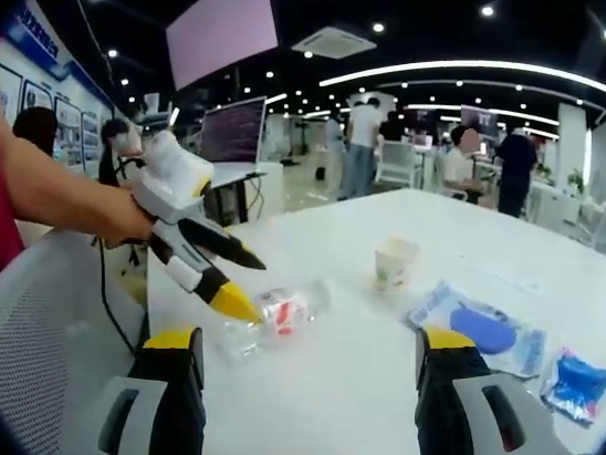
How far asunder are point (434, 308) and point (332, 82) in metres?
5.438

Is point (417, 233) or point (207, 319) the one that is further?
point (417, 233)

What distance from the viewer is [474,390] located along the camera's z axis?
4.7 centimetres

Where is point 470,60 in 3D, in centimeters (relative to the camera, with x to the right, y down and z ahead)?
(266.7, -268.6, 228.6)

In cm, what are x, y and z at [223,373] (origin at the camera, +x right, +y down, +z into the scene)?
(-9.0, 16.6, 21.8)

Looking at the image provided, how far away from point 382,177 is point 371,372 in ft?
9.279

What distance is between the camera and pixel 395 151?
2.649 m

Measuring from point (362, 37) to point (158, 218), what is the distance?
3.469 meters

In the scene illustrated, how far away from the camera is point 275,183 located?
2.161 metres

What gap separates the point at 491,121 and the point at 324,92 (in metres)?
3.747

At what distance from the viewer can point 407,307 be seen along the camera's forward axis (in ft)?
1.037

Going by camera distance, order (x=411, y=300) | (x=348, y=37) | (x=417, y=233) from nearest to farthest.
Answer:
(x=411, y=300) → (x=417, y=233) → (x=348, y=37)

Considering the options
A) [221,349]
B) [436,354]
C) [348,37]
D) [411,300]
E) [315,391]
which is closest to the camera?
[436,354]

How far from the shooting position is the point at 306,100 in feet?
15.810

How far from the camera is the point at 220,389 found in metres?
0.197

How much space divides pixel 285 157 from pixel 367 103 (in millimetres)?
2608

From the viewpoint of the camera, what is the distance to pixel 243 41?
52.6 cm

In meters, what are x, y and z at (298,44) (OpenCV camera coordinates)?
(-0.083, -2.593, 2.594)

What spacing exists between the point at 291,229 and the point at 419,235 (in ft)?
1.126

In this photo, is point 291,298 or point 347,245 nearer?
point 291,298

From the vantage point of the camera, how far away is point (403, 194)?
1.003 metres

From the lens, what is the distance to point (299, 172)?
16.851ft
